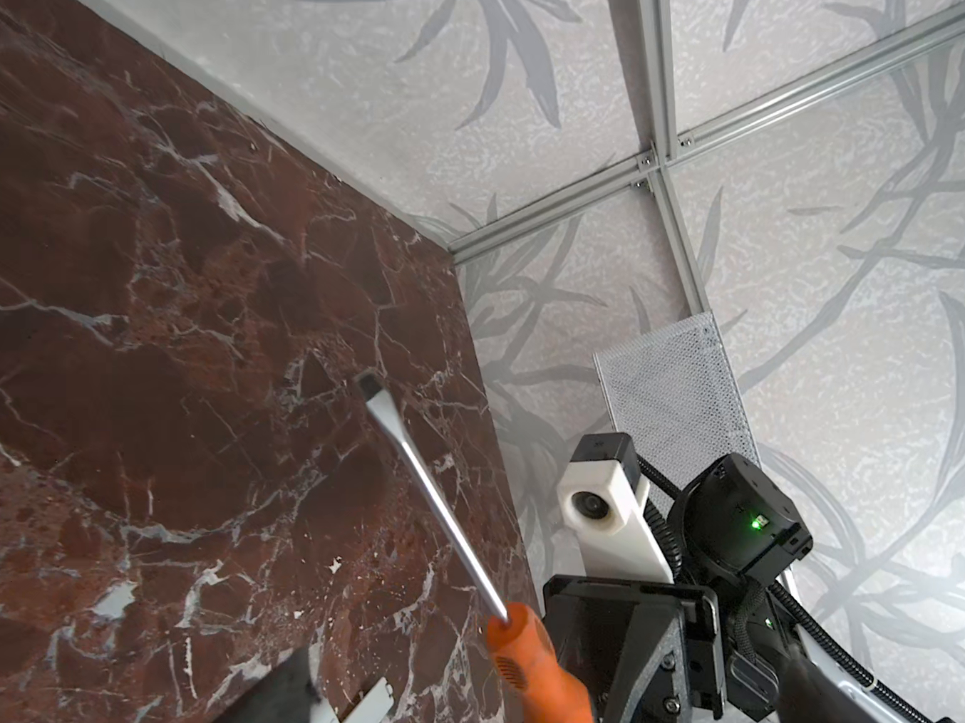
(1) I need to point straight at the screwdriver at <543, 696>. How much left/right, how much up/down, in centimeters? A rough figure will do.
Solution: Right: 0 centimetres, down: 8 centimetres
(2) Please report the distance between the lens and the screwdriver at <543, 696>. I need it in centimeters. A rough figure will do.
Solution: 18 centimetres
